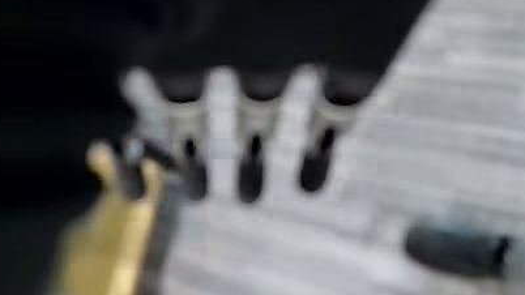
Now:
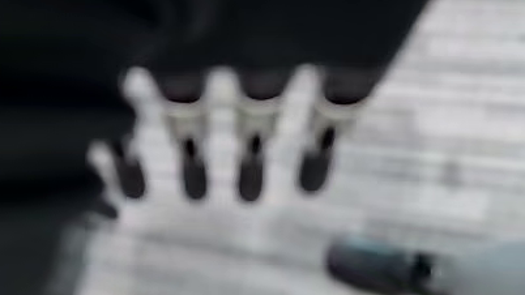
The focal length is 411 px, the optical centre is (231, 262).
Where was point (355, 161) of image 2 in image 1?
[447, 139]
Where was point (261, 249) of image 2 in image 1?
[339, 222]
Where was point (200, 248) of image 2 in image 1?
[280, 217]
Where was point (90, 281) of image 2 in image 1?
[180, 238]
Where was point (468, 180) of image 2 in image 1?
out of view
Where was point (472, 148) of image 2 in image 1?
out of view
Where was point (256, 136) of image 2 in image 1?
on the gripper
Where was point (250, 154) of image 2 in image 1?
on the gripper
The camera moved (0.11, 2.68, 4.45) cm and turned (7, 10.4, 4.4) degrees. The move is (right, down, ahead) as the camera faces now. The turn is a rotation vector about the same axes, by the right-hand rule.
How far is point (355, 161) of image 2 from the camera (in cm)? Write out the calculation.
Same point in image 1: (447, 139)
Lens distortion: small
Corrected for the turn = (447, 139) rotated by (-7, -10.4, -4.4) degrees = (348, 187)
Parallax in y = 187 − 161 = 26 px
Pixels from centre = 187 − 262 = -75 px
Depth = (focal length × move down − pixels from centre × move ahead) ÷ parallax = (411 × 2.68 − (-75) × 4.45) ÷ 26 = (1101.48 − (-333.75)) ÷ 26 = 1435.23 ÷ 26 = 55.2 cm
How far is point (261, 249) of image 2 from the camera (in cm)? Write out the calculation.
Same point in image 1: (339, 222)
Lens distortion: small
Corrected for the turn = (339, 222) rotated by (-7, -10.4, -4.4) degrees = (260, 268)
Parallax in y = 268 − 249 = 19 px
Pixels from centre = 268 − 262 = 6 px
Depth = (focal length × move down − pixels from centre × move ahead) ÷ parallax = (411 × 2.68 − 6 × 4.45) ÷ 19 = (1101.48 − 26.7) ÷ 19 = 1074.78 ÷ 19 = 56.6 cm
